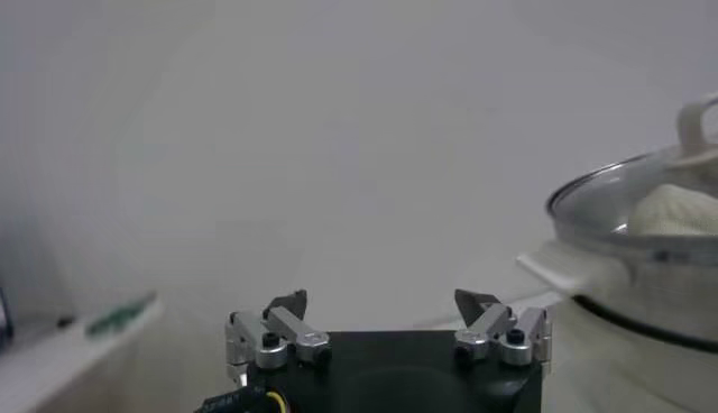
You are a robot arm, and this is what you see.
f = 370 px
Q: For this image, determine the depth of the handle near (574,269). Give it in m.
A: 0.267m.
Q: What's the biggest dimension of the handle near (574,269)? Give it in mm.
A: 76mm.
